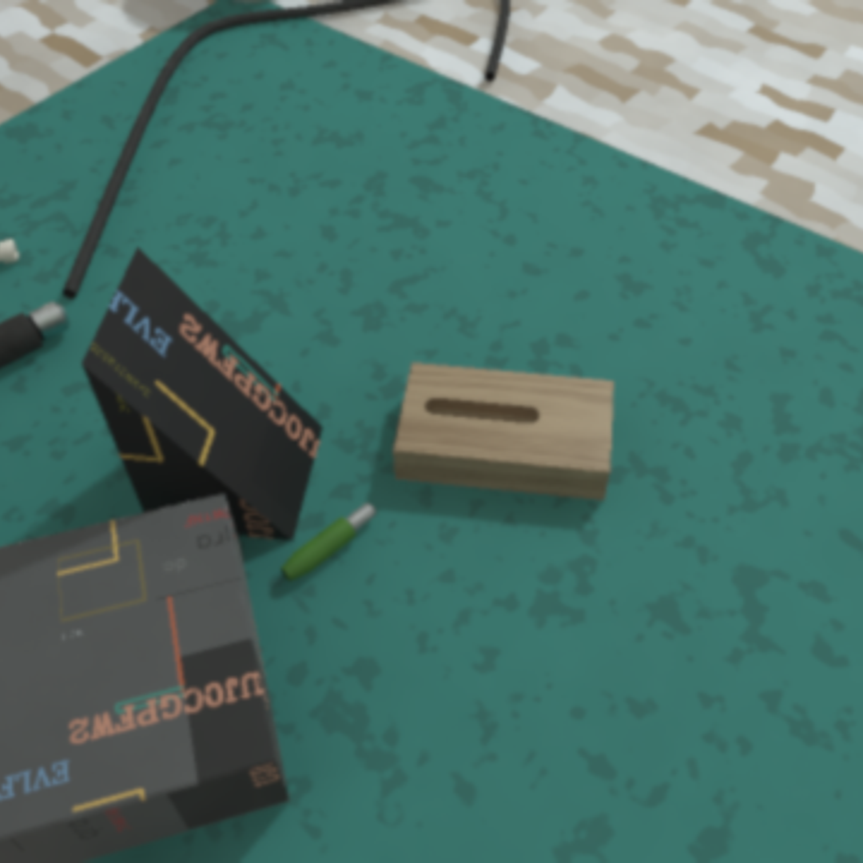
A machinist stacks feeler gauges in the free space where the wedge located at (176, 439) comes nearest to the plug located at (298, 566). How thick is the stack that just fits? 8 millimeters.
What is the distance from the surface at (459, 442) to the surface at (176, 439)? 98 millimeters.
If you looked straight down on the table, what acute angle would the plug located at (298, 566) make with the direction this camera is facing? 48 deg.
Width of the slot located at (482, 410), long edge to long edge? 8 millimeters.
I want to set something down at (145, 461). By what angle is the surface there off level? 90 deg.
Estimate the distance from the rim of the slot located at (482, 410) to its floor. 7 millimeters.
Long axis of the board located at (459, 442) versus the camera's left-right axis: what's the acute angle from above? 8 deg.
